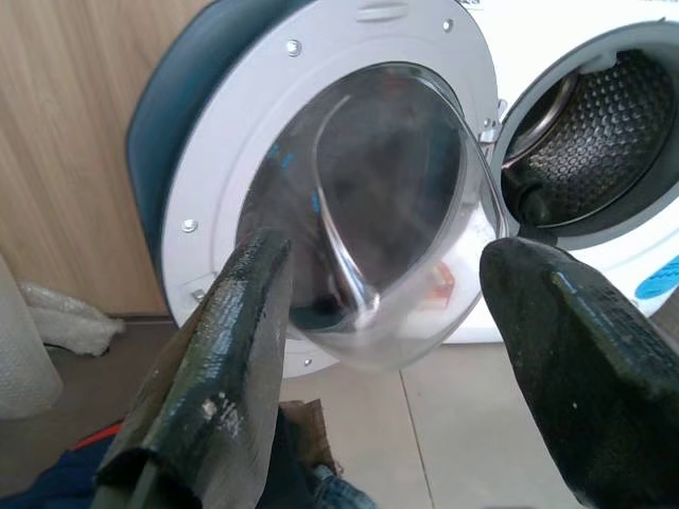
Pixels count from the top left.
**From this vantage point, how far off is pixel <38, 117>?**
The camera is 63.7cm from pixel <38, 117>.

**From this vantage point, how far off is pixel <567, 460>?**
The camera is 6.9cm from pixel <567, 460>.

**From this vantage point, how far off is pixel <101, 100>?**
The camera is 63.5cm from pixel <101, 100>.

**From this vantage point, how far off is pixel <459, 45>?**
The camera is 42.5cm from pixel <459, 45>.

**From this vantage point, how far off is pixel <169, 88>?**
The camera is 30.8cm from pixel <169, 88>.

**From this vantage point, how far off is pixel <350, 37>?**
The camera is 34.1cm from pixel <350, 37>.

